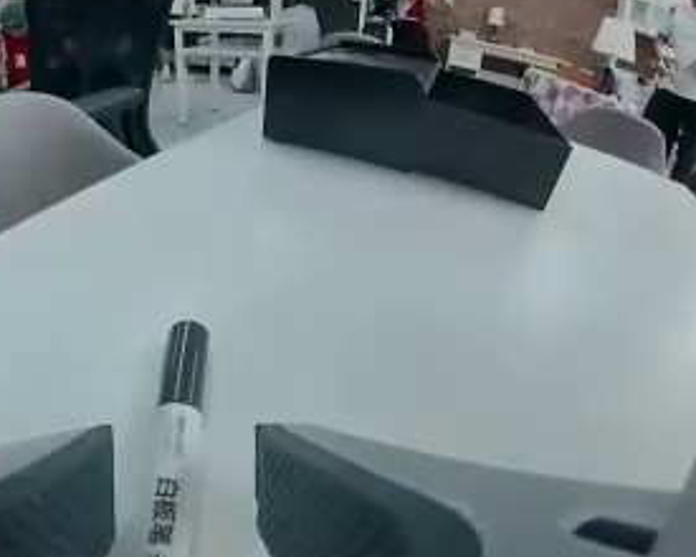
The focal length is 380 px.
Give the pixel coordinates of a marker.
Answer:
(163, 479)

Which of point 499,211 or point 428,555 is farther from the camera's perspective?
point 499,211

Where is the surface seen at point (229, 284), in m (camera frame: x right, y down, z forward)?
(-0.058, 0.004, 0.186)

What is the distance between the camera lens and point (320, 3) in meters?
1.886

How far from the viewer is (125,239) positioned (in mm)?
194

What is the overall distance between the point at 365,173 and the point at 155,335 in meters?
0.226

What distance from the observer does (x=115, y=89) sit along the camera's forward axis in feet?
1.835

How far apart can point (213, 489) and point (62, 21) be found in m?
1.102

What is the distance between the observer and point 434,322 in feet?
0.656

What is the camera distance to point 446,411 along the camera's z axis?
16.1 cm

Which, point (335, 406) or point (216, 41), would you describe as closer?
point (335, 406)

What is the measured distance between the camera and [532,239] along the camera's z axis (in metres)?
0.288

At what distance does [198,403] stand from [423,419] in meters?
0.086

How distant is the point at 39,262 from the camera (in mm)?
160

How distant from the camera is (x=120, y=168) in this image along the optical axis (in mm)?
472

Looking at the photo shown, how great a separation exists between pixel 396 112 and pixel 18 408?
32.1 centimetres

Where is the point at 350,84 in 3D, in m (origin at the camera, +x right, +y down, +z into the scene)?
(0.010, -0.157, 0.304)
